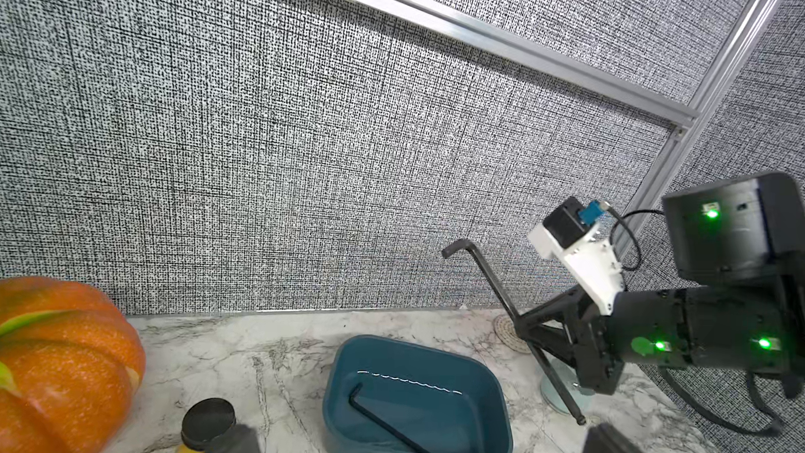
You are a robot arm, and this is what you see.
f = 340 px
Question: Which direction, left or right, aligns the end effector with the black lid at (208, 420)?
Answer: left

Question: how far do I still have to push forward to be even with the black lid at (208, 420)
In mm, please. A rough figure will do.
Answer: 149

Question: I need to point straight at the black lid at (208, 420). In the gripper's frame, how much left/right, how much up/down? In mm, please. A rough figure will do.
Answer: left 188; down 186

